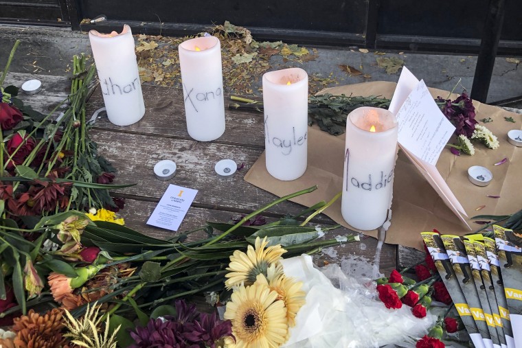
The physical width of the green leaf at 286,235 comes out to 1.1 inches.
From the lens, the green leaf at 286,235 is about 43.4 inches away.
